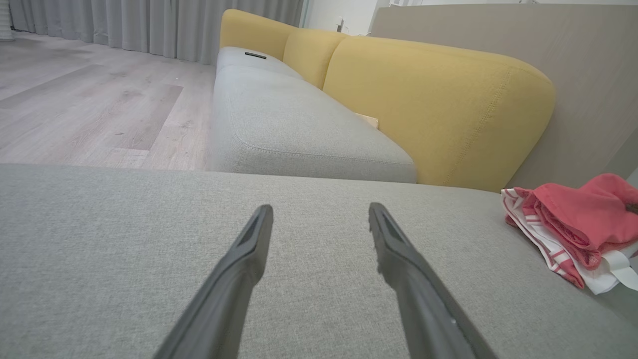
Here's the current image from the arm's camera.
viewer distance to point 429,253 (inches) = 10.7
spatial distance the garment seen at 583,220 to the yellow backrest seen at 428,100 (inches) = 22.6
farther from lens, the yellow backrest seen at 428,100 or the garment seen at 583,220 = yellow backrest
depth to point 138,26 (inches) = 106.1
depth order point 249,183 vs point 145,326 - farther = point 249,183
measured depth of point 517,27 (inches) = 32.2
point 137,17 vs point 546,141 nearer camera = point 546,141
